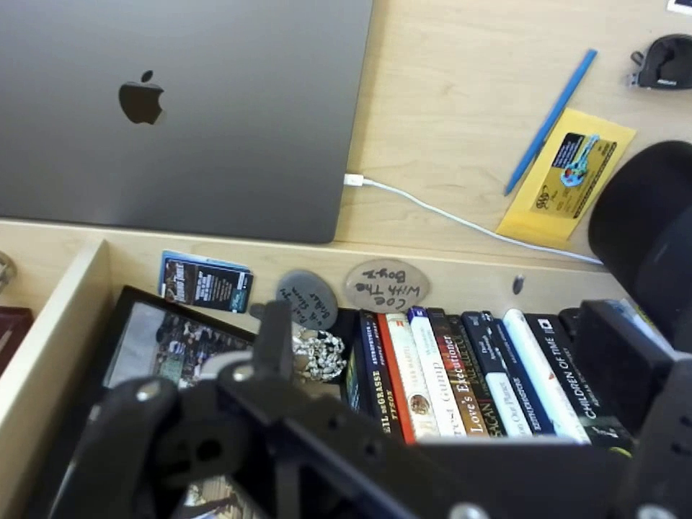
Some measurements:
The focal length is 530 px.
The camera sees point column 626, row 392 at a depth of 5 inches.
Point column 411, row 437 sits 18 inches from the camera.
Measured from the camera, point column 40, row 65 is 17 inches away.
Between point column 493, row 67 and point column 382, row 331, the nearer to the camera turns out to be point column 493, row 67.
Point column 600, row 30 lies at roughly 18 inches from the camera.
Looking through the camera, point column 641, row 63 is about 18 inches away.
